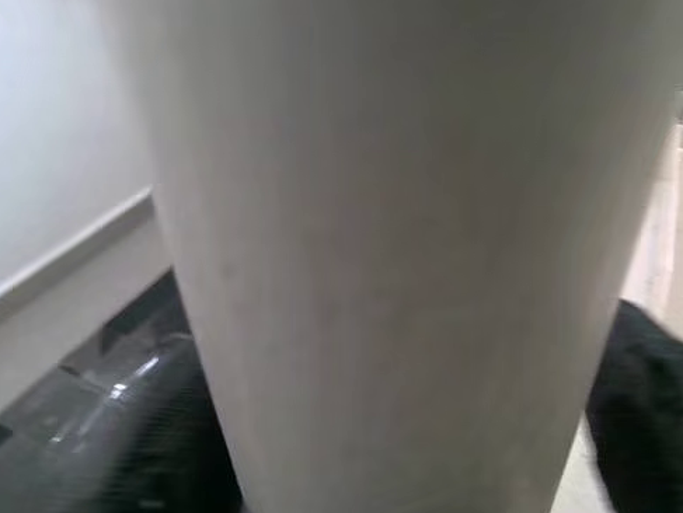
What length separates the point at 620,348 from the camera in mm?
70

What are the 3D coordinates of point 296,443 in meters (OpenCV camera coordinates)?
(-0.004, 0.019, 0.056)

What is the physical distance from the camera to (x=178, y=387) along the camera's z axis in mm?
67

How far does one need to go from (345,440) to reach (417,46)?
36 millimetres

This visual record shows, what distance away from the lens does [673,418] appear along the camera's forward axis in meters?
0.06

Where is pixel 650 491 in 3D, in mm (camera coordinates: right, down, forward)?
(36, 27, 63)

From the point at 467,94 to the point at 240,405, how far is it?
37mm

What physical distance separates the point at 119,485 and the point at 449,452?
3.4 cm

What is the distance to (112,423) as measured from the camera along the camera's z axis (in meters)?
0.06

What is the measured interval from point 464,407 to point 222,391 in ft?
0.08

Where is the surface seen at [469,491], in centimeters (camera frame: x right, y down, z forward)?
(1.3, 2.4, 5.7)

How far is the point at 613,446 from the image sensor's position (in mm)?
69

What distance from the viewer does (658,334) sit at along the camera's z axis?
7.1 cm

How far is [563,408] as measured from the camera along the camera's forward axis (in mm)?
59

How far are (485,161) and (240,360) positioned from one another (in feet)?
0.10

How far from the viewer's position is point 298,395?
0.05m

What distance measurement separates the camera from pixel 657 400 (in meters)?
0.06
